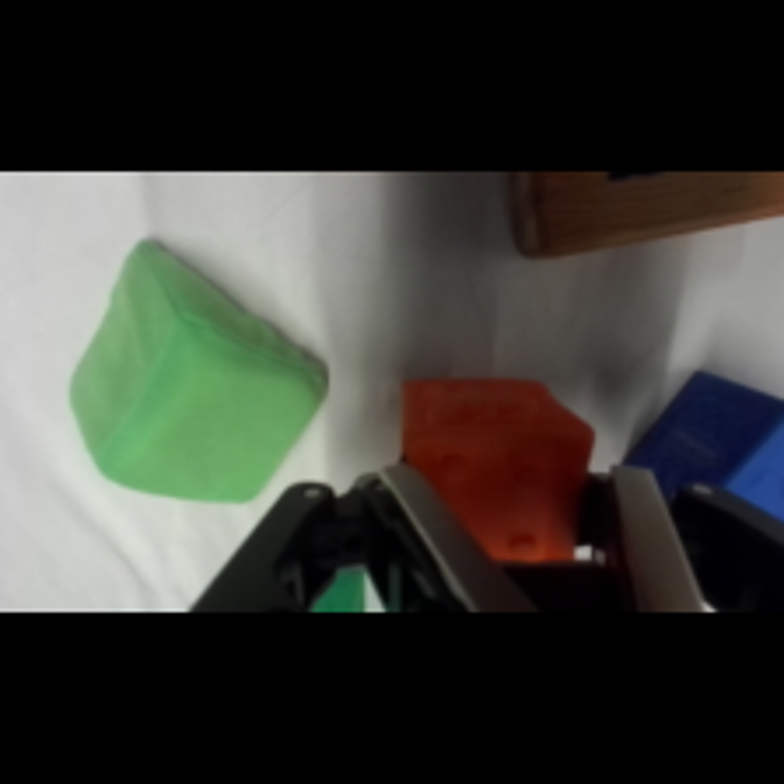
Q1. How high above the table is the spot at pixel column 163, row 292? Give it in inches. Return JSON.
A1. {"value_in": 1.3}

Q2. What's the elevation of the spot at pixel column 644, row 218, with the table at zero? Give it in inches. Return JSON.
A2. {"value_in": 1.5}

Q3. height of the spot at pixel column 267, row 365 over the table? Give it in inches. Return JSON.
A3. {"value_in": 1.2}

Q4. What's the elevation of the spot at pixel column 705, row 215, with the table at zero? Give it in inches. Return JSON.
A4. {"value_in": 1.5}

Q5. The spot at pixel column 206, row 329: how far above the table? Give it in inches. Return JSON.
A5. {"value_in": 1.6}

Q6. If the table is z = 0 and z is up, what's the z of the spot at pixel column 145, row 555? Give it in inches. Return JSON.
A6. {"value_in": 0.0}

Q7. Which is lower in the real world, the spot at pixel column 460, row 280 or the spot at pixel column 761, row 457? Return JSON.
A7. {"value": "spot at pixel column 460, row 280"}

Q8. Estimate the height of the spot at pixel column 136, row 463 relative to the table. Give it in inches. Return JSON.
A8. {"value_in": 1.7}

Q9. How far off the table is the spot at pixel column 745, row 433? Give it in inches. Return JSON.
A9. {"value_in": 1.6}

